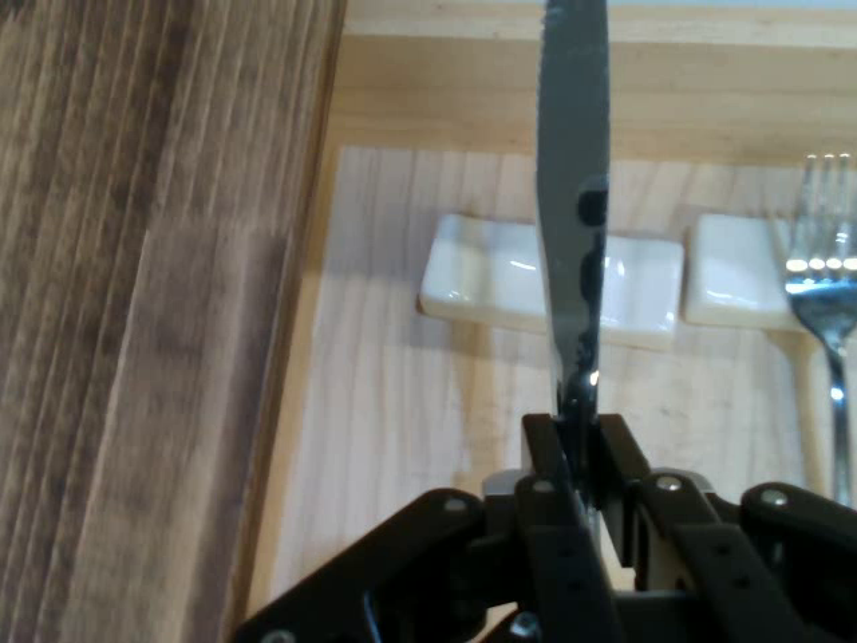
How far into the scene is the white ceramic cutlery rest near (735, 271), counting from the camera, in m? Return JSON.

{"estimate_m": 0.325}

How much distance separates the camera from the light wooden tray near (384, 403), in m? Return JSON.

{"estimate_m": 0.352}

